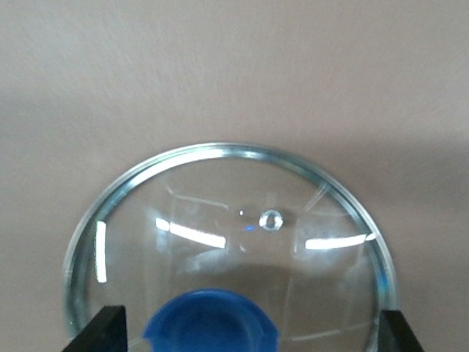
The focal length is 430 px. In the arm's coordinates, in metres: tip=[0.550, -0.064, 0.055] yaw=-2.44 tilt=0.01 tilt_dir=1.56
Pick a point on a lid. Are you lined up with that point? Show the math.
Lid: at (250, 271)
Where the gripper would land: (254, 327)
Offset right in the image ≈ -0.006 m
Offset up in the image ≈ 0.004 m
Image right, in the arm's axes = (cos(yaw), sin(yaw)) = (cos(-2.44), sin(-2.44)) = (-0.764, -0.645)
Image up, in the arm's axes = (-sin(yaw), cos(yaw)) = (0.645, -0.764)
Move = offset right × image right + offset up × image up = -0.006 × (-0.764, -0.645) + 0.004 × (0.645, -0.764) = (0.007, 0.001) m
Target = tip + move = (0.550, -0.064) + (0.007, 0.001) = (0.557, -0.063) m
Length of the move = √(0.007² + 0.001²) = 0.007 m
Lined up (within 0.02 m)? 0.007 < 0.02, so yes
